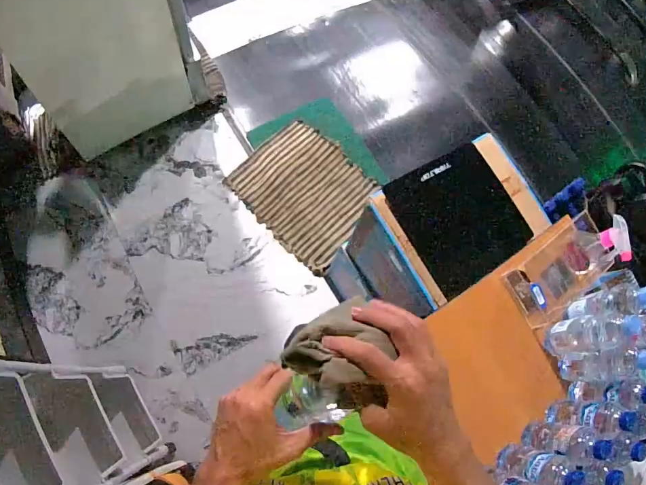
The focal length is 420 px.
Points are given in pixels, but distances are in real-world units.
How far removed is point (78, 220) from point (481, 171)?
1.47 metres

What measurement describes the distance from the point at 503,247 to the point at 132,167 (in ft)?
4.64

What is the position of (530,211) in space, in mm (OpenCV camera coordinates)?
(459, -66, 841)

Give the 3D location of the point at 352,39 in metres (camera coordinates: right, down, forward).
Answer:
(0.142, -0.967, 1.826)

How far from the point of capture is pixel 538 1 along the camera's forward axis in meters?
2.17

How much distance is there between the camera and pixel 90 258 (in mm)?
1460

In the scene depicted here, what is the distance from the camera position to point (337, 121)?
171.4 centimetres

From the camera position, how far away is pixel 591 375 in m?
0.61

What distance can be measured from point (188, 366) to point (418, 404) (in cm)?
121.8

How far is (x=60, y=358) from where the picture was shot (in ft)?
4.30

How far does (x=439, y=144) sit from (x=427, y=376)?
1.58 meters

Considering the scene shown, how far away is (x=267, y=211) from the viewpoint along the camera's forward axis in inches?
60.51

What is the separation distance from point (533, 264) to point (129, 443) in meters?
1.26

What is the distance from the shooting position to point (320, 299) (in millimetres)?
1465

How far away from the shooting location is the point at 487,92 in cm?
187.7

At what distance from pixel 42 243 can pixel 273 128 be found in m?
1.10

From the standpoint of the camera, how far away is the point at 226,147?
1605mm

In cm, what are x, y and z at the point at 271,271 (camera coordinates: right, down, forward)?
(-18.5, 10.3, 149.4)
